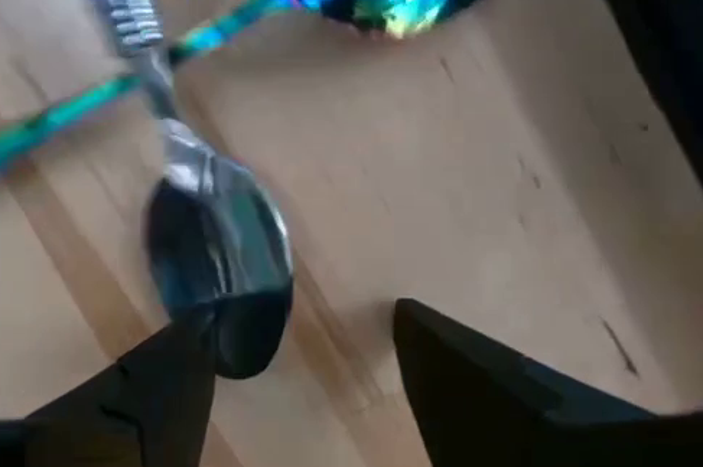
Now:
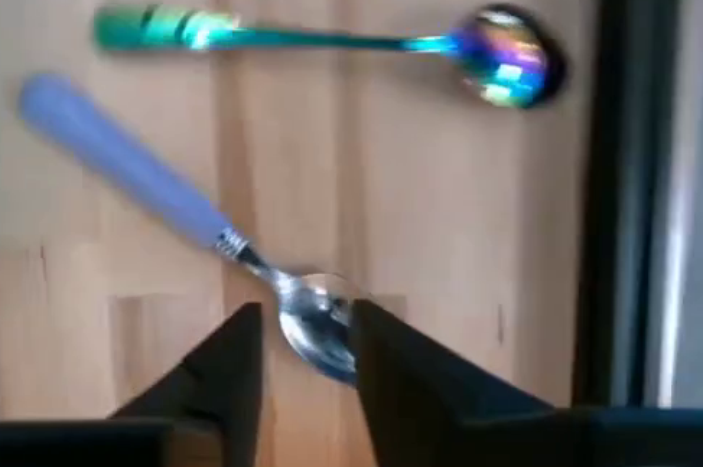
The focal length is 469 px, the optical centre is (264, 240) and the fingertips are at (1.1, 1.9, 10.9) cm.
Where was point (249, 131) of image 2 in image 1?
[94, 247]
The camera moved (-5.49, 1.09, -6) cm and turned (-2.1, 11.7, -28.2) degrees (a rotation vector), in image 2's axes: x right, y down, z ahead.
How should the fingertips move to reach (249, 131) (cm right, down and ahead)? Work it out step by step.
In image 1: (94, 247)
Lens distortion: small
Corrected for the turn = (94, 247) rotated by (2.1, -11.7, 28.2) degrees = (2, 116)
Parallax in x = 2 − 249 = -247 px
Pixels from centre = 2 − 264 = -262 px
Depth = (focal length × move right − pixels from centre × move ahead) ÷ parallax = (469 × (-5.49) − (-262) × (-6)) ÷ (-247) = (-2574.81 − 1572) ÷ (-247) = -4146.81 ÷ (-247) = 16.8 cm
Right of the camera = (x − centre x) × depth ÷ focal length = (249 − 264) × 16.8 ÷ 469 = -0.5 cm
Down from the camera = (y − centre y) × depth ÷ focal length = (131 − 240) × 16.8 ÷ 469 = -3.9 cm
Offset = (right, down, depth) − fingertips = (-0.5, -3.9, 16.8) − (1.1, 1.9, 10.9) = (-1.6, -5.8, 5.9) cm
Between the fingers? no
